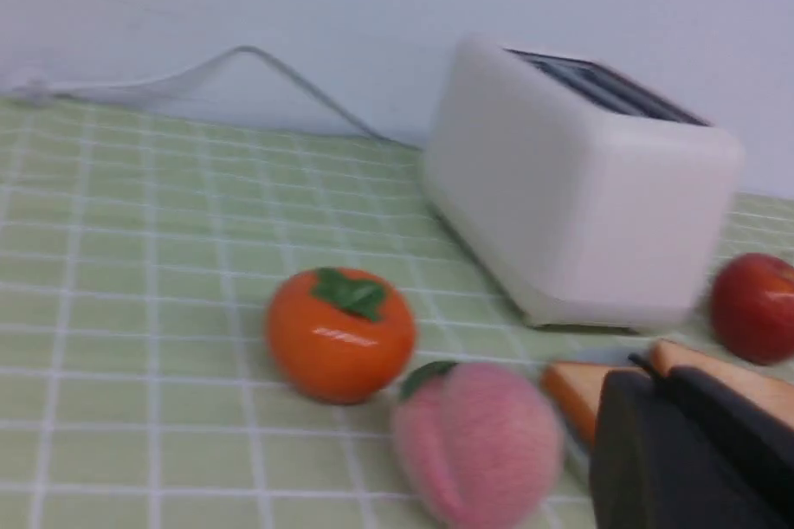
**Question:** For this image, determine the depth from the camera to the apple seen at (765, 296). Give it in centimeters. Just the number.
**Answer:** 56.1

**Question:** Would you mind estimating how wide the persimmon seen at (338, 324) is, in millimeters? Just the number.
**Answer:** 81

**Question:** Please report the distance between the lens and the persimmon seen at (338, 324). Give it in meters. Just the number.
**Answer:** 0.401

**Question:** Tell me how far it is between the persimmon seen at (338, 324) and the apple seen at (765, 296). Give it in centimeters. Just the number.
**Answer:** 34.2

